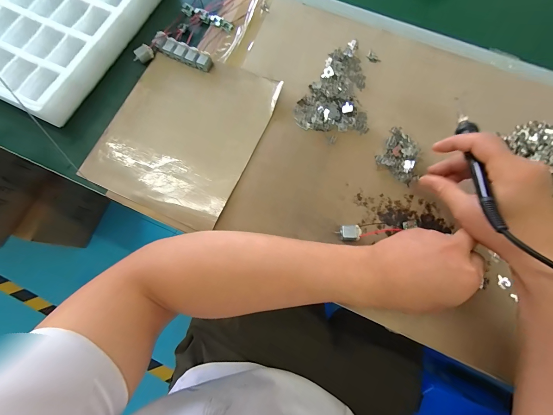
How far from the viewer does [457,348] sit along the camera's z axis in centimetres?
32.0

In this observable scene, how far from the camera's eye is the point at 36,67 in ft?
1.16

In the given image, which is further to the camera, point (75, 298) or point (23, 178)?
point (23, 178)

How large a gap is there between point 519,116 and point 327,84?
271 millimetres

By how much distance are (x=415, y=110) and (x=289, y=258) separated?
28.4 centimetres

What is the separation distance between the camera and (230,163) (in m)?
0.36

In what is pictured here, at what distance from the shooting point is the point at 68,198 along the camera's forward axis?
97.3cm

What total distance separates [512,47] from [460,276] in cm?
118.5

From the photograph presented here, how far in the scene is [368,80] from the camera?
385 millimetres

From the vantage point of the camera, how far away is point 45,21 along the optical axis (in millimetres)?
365

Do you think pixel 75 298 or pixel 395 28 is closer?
pixel 75 298

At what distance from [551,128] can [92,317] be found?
1.961 feet

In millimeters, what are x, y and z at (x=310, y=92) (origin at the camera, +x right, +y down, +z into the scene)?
(50, -166, 377)

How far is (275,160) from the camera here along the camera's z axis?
0.36 metres

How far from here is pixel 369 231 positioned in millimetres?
336

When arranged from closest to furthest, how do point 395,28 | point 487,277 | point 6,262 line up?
point 487,277 → point 395,28 → point 6,262

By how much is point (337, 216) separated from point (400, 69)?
0.25 m

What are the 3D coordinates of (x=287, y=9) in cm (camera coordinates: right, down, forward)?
(1.7, -31.5, 41.6)

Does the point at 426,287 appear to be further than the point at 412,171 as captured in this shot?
No

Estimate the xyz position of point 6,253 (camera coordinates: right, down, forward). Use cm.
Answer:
(-94.7, 16.1, 91.7)

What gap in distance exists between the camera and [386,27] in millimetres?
415

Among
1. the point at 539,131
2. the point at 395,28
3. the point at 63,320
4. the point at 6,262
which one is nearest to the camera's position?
the point at 63,320

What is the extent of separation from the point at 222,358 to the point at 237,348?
28mm
